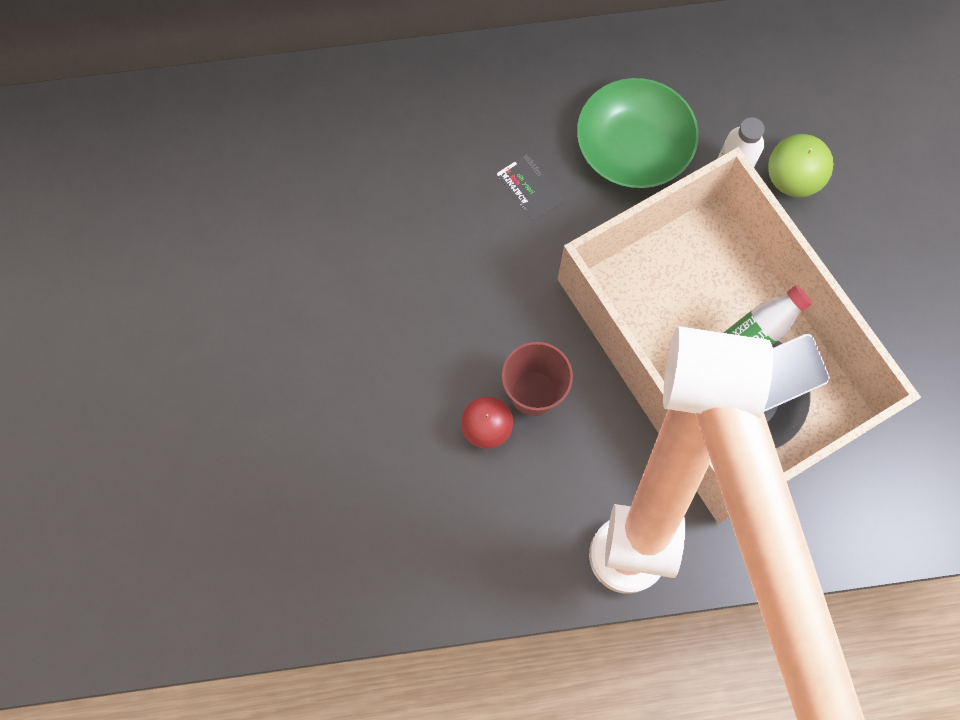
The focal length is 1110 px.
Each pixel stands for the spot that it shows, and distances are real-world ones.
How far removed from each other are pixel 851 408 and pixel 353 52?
838 mm

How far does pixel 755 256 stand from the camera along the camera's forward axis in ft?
4.897

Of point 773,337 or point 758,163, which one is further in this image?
point 758,163

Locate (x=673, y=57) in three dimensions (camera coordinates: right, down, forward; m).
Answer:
(0.274, -0.428, 1.579)

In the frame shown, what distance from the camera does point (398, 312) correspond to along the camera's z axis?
147.3 centimetres

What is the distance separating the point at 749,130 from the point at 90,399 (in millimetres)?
908

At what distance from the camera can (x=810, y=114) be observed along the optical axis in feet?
5.099

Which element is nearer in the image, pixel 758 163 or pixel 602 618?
pixel 602 618

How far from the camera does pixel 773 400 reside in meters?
1.403

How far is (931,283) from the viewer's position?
1.486 metres

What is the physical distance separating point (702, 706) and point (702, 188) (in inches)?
44.43

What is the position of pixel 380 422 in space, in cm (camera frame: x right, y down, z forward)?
(-12.8, 8.0, 143.2)

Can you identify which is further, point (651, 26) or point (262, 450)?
point (651, 26)

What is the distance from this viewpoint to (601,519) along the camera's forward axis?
55.05 inches

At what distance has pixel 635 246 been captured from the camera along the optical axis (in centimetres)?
149.6

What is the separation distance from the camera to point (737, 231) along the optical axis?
1503mm

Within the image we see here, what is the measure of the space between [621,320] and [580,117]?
0.330 meters
